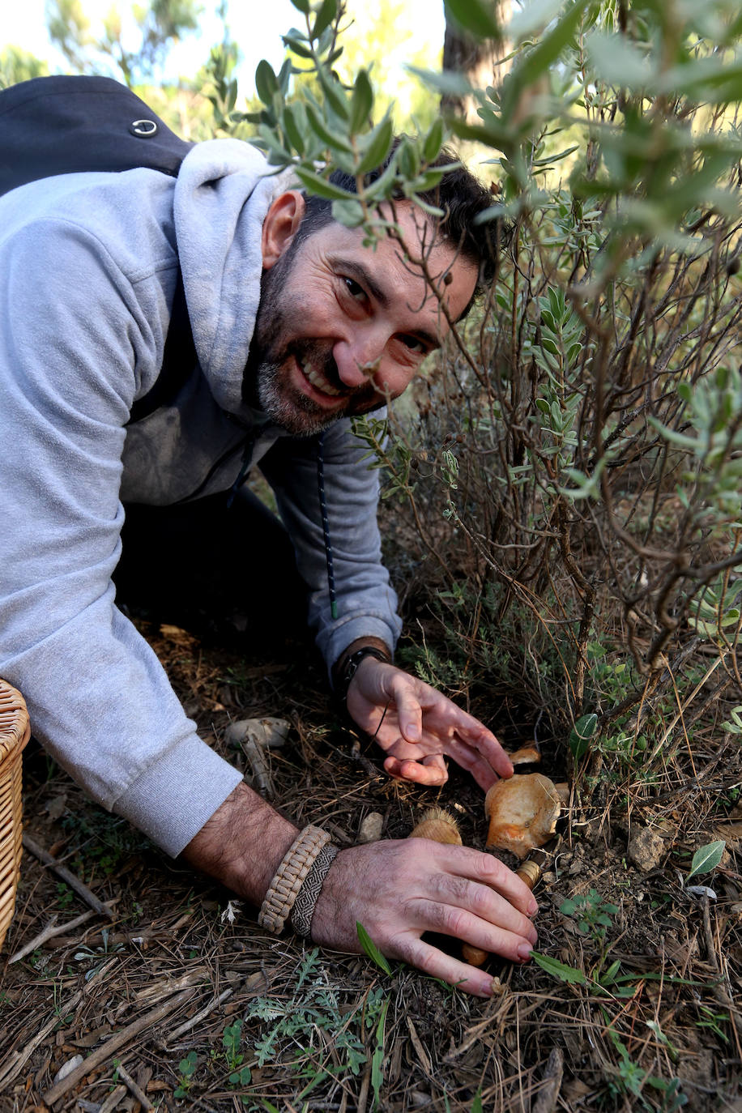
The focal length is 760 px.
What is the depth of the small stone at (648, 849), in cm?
50.2
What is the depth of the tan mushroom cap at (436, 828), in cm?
52.7
